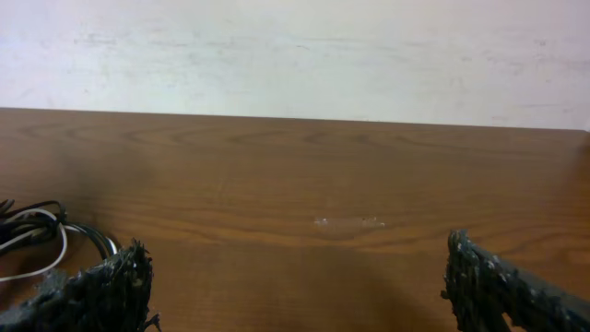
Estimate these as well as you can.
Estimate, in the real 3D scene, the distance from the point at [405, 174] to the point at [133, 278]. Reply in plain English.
The Euclidean distance from the point at [405, 174] to the point at [133, 278] measures 416 millimetres.
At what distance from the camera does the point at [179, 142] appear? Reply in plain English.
The point at [179, 142] appears at a camera distance of 529 millimetres.
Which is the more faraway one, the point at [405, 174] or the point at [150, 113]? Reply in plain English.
In terms of distance to the camera, between the point at [405, 174] and the point at [150, 113] the larger belongs to the point at [150, 113].
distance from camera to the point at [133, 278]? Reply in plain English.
The depth of the point at [133, 278] is 84 millimetres.
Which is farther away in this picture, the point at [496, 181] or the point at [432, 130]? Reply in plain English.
In terms of distance to the camera, between the point at [496, 181] and the point at [432, 130] the larger belongs to the point at [432, 130].
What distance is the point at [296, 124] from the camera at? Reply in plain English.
The distance from the camera to the point at [296, 124] is 595 millimetres.
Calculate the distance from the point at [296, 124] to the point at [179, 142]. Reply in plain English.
The distance separating the point at [296, 124] and the point at [179, 142] is roughly 222 millimetres.
